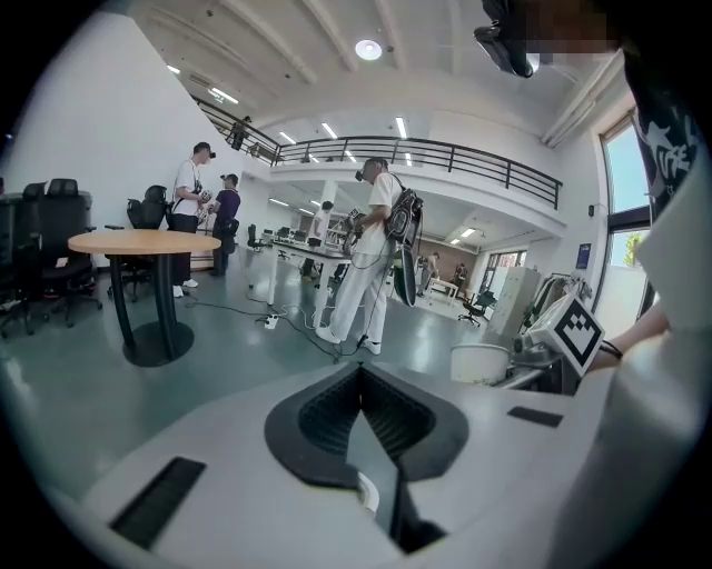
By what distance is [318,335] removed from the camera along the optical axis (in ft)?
4.781

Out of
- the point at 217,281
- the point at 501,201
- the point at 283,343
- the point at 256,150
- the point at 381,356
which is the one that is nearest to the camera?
the point at 283,343

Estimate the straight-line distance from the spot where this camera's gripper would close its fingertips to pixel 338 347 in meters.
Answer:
1.374

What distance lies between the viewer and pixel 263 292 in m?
2.032

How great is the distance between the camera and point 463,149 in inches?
102.98

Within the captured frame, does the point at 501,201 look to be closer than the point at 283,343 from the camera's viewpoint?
No

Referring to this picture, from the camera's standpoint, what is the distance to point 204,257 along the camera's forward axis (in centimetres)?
209.6

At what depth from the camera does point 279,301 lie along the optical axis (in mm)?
1925

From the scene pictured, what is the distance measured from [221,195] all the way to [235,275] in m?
1.225

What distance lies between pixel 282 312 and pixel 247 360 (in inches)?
30.68

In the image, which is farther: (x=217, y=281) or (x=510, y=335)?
(x=510, y=335)

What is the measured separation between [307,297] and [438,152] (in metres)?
3.896

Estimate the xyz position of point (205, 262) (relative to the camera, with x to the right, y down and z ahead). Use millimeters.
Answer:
(-2385, -324, 2101)

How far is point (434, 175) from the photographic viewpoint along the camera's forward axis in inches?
105.79

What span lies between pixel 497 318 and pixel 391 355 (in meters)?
3.567

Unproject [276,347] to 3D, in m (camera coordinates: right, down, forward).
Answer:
(-0.612, 0.484, 1.156)

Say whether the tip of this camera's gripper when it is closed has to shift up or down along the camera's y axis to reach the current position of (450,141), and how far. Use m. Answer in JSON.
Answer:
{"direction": "up", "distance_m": 3.197}

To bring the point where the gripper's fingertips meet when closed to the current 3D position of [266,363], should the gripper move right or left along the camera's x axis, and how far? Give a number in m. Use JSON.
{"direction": "left", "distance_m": 0.607}

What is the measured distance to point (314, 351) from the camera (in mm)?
1240

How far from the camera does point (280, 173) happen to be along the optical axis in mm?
3825

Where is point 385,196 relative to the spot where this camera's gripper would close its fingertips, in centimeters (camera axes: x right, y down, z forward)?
(18.8, -66.5, 97.9)

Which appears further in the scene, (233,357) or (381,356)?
(381,356)

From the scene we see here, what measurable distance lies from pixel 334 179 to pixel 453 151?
2634 millimetres

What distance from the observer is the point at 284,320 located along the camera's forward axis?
5.091 feet

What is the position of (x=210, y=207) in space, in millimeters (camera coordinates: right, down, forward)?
(-2054, -1072, 1797)

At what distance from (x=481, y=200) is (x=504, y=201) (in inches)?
19.95

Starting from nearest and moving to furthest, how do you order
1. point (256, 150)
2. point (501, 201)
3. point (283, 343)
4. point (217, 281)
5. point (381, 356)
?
1. point (283, 343)
2. point (381, 356)
3. point (217, 281)
4. point (501, 201)
5. point (256, 150)
